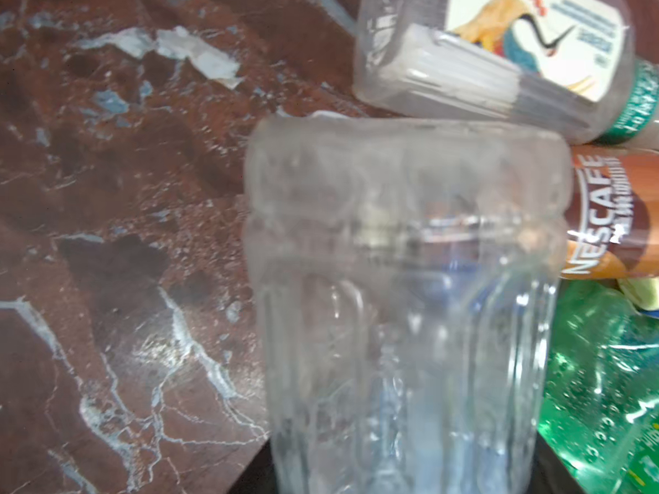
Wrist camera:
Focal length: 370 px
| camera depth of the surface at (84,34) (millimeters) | 158 |
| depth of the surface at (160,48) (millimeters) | 161 |
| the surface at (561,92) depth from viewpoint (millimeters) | 118 |
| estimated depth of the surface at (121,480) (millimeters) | 183 |
